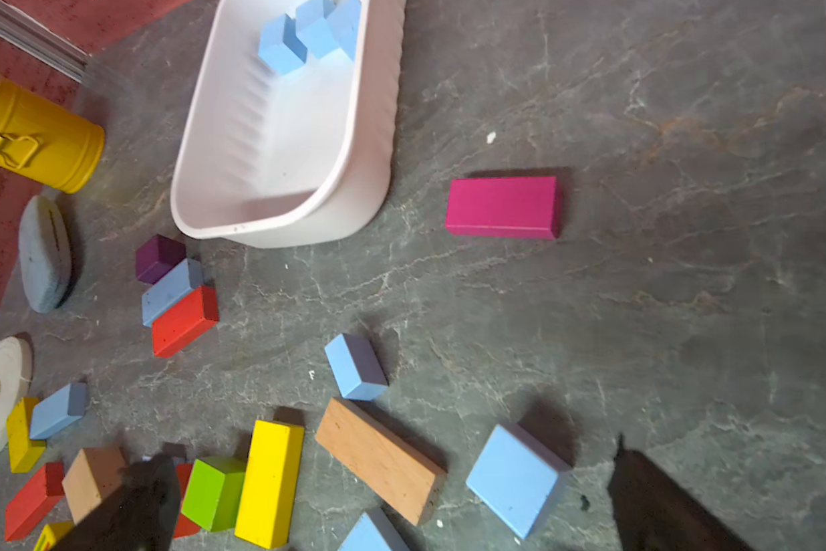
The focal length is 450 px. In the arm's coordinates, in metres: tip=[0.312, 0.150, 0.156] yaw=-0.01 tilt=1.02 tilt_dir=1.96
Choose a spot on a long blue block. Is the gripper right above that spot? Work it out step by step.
Long blue block: pixel (354, 362)
Spot straight below the gripper: (543, 471)
Error right in the image ≈ -0.095 m
Error up in the image ≈ 0.048 m
Image right, in the arm's axes = (cos(yaw), sin(yaw)) = (cos(-0.01), sin(-0.01)) = (1.000, -0.010)
Image up, in the arm's axes = (-sin(yaw), cos(yaw)) = (0.010, 1.000)
Move = error right * image right + error up * image up = -0.095 * (1.000, -0.010) + 0.048 * (0.010, 1.000) = (-0.095, 0.049) m
New position = tip + move = (0.312, 0.150) + (-0.095, 0.049) = (0.217, 0.199) m
Length of the move = sqrt((-0.095)^2 + 0.049^2) = 0.107 m
Lined up (within 0.02 m)? 0.107 >= 0.02, so no
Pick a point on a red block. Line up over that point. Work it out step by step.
Red block: pixel (38, 496)
Spot straight below the gripper: (543, 471)
Error right in the image ≈ -0.430 m
Error up in the image ≈ -0.028 m
Image right, in the arm's axes = (cos(yaw), sin(yaw)) = (cos(-0.01), sin(-0.01)) = (1.000, -0.010)
Image up, in the arm's axes = (-sin(yaw), cos(yaw)) = (0.010, 1.000)
Move = error right * image right + error up * image up = -0.430 * (1.000, -0.010) + (-0.028) * (0.010, 1.000) = (-0.430, -0.024) m
New position = tip + move = (0.312, 0.150) + (-0.430, -0.024) = (-0.118, 0.126) m
Length of the move = sqrt((-0.430)^2 + (-0.024)^2) = 0.431 m
Lined up to begin with (within 0.02 m)? 0.431 >= 0.02, so no
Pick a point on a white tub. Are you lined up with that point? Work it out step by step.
White tub: pixel (283, 170)
Spot straight below the gripper: (543, 471)
Error right in the image ≈ -0.188 m
Error up in the image ≈ 0.202 m
Image right, in the arm's axes = (cos(yaw), sin(yaw)) = (cos(-0.01), sin(-0.01)) = (1.000, -0.010)
Image up, in the arm's axes = (-sin(yaw), cos(yaw)) = (0.010, 1.000)
Move = error right * image right + error up * image up = -0.188 * (1.000, -0.010) + 0.202 * (0.010, 1.000) = (-0.186, 0.204) m
New position = tip + move = (0.312, 0.150) + (-0.186, 0.204) = (0.126, 0.354) m
Length of the move = sqrt((-0.186)^2 + 0.204^2) = 0.276 m
Lined up (within 0.02 m)? 0.276 >= 0.02, so no
